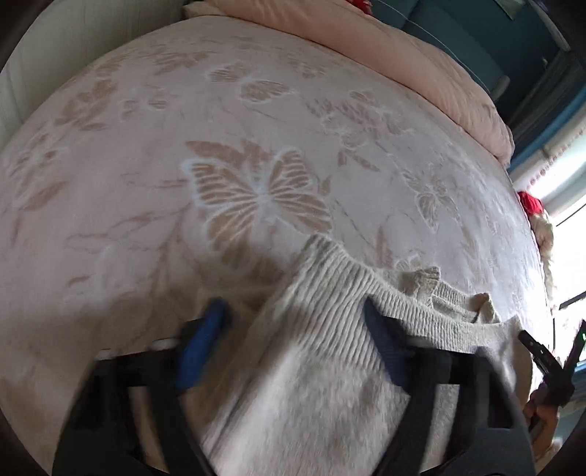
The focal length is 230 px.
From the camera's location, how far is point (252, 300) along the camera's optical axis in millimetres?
137

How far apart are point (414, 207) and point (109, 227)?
31.6 cm

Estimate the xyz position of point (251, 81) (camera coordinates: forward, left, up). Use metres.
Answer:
(0.250, 0.056, 0.214)

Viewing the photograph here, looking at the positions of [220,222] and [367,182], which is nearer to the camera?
[220,222]

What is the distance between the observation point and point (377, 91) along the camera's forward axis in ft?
1.363

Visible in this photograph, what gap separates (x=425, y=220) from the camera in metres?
0.255

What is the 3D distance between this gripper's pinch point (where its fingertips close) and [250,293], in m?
0.028

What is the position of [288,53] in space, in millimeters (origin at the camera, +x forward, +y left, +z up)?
(351, 8, 384)

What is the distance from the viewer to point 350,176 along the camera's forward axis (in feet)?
0.748

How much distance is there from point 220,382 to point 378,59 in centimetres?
82.4

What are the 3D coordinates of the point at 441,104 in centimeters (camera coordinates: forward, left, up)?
(62.7, -59.0, 53.0)

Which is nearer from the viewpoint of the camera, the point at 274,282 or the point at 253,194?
the point at 274,282

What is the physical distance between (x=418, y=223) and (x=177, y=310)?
26.4cm

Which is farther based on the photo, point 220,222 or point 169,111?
point 169,111

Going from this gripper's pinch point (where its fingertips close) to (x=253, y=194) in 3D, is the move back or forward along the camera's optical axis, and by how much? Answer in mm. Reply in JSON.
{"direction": "forward", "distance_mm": 42}

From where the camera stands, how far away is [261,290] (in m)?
0.142

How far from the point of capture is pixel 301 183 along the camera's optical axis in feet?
0.644

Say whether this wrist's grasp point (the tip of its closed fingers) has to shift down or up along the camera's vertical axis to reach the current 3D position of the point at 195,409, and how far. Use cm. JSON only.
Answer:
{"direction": "down", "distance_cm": 6.5}

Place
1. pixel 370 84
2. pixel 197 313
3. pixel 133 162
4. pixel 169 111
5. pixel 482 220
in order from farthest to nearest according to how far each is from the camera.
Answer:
pixel 370 84
pixel 482 220
pixel 169 111
pixel 133 162
pixel 197 313

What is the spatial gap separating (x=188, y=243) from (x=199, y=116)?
140 millimetres

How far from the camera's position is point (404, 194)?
0.844 feet

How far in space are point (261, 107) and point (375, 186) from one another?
0.160 meters

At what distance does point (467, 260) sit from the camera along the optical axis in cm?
25.6

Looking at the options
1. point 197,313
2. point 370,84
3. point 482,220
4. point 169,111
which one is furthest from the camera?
point 370,84

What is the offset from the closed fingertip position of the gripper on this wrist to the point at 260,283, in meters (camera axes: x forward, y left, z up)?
(0.015, 0.021, 0.005)

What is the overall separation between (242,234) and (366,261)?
0.107m

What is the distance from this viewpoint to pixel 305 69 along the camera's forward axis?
330 mm
